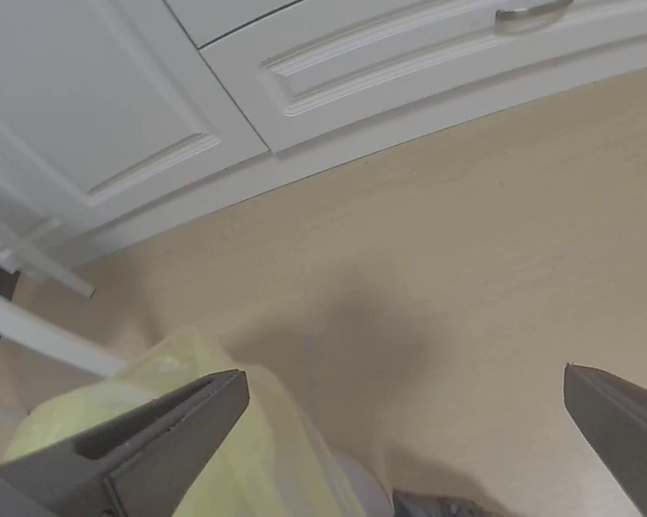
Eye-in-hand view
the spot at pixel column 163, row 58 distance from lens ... 14.1 inches
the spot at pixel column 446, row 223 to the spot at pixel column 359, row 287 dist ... 5.4 inches
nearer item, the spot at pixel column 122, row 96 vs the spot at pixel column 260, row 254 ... the spot at pixel column 122, row 96
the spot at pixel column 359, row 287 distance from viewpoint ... 16.9 inches
